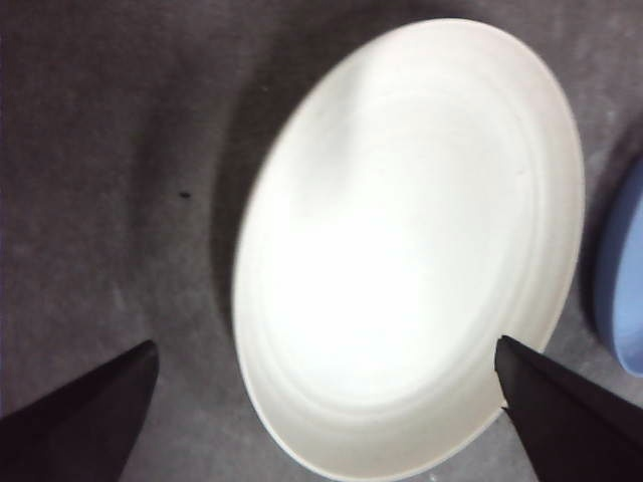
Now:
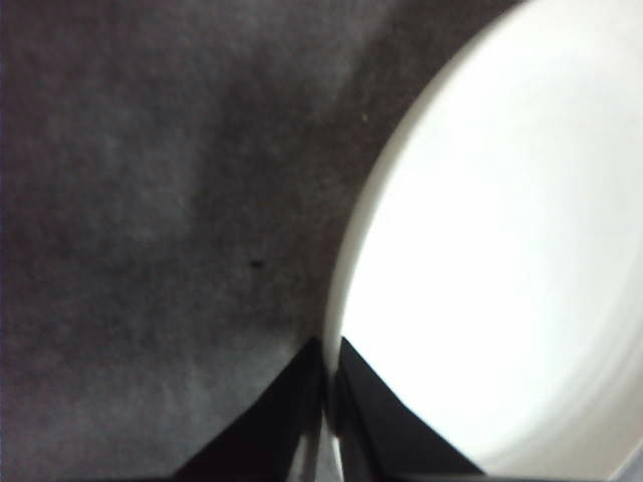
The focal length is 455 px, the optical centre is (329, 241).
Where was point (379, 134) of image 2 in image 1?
[279, 101]
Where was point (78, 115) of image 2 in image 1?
[48, 75]
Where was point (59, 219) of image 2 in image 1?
[34, 146]
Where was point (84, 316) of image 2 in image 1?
[51, 221]
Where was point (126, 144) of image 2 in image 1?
[81, 96]
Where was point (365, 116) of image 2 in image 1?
[265, 88]
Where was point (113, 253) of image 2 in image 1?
[72, 175]
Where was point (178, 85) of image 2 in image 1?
[118, 57]
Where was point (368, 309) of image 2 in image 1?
[274, 233]
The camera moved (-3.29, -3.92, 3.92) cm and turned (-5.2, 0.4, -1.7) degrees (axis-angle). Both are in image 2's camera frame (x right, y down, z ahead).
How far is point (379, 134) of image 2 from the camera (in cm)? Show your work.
Same point in image 1: (279, 101)
Lens distortion: small
Corrected for the turn = (279, 101) rotated by (5.2, -0.4, 1.7) degrees = (279, 53)
Parallax in x = 279 - 379 = -100 px
Pixels from centre = 279 - 329 = -50 px
Depth = (focal length * move right - pixels from centre * move ahead) / parallax = (455 * (-3.29) - (-50) * 3.92) / (-100) = (-1496.95 - (-196)) / (-100) = -1300.95 / (-100) = 13.0 cm
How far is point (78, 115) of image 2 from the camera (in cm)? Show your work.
Same point in image 1: (48, 75)
Lens distortion: small
Corrected for the turn = (48, 75) rotated by (5.2, -0.4, 1.7) degrees = (38, 17)
Parallax in y = 17 - 115 = -98 px
Pixels from centre = 17 - 241 = -224 px
Depth = (focal length * move down - pixels from centre * move ahead) / parallax = (455 * (-3.92) - (-224) * 3.92) / (-98) = (-1783.6 - (-878.08)) / (-98) = -905.52 / (-98) = 9.2 cm
